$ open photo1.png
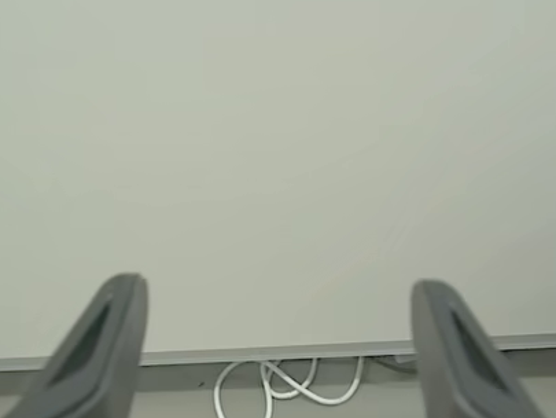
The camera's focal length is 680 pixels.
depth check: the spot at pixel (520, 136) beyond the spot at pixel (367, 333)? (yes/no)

no

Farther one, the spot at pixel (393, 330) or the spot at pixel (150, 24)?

the spot at pixel (393, 330)

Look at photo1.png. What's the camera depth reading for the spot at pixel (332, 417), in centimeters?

81.8 cm

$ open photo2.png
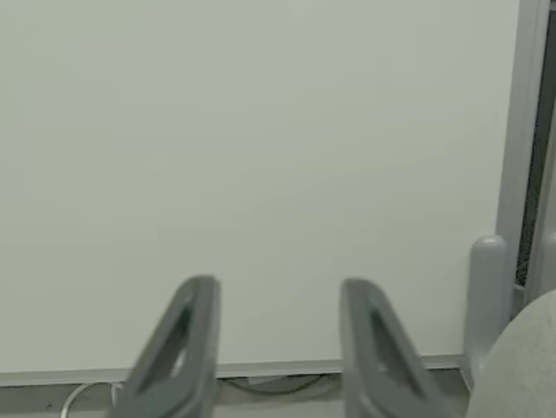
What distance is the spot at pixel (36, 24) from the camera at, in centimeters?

66.1 cm

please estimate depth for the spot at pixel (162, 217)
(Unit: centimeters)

74.3 cm

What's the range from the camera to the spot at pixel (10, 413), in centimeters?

87.5 cm

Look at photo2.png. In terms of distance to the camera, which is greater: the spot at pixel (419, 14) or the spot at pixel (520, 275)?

the spot at pixel (520, 275)

